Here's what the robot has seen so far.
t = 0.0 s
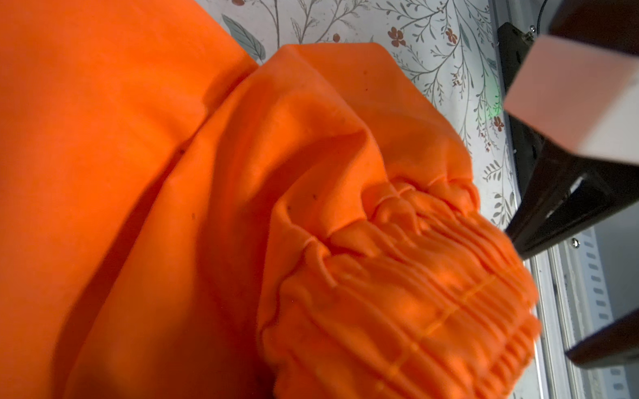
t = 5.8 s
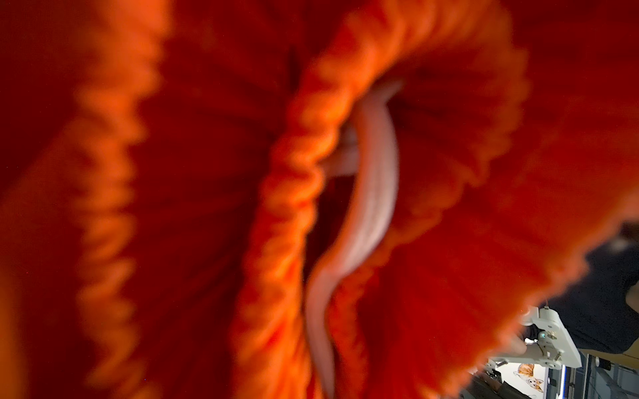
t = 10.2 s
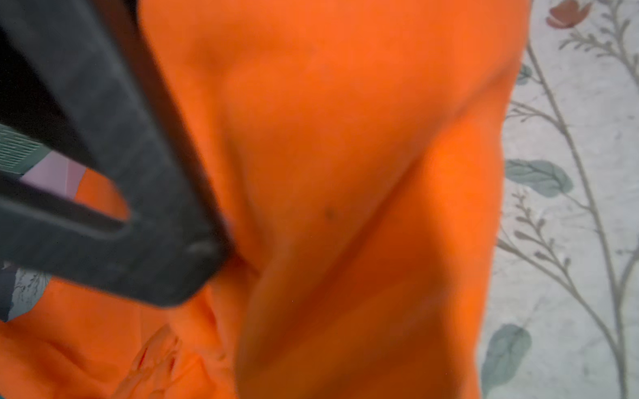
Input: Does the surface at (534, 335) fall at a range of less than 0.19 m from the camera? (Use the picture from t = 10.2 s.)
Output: Yep.
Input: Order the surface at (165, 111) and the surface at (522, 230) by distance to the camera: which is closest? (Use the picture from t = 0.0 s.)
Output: The surface at (165, 111) is nearer the lens.
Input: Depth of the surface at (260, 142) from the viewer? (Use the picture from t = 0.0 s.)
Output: It's roughly 0.100 m from the lens.
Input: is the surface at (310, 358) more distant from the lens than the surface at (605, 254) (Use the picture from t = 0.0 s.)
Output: Nope.
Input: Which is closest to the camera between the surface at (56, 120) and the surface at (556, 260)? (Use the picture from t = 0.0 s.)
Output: Going with the surface at (56, 120).
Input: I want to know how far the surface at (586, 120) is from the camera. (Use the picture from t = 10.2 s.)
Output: 0.097 m from the camera.
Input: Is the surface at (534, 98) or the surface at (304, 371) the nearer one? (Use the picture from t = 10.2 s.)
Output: The surface at (304, 371), by the look of it.
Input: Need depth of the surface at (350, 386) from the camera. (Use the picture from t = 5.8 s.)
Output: Maybe 0.060 m.
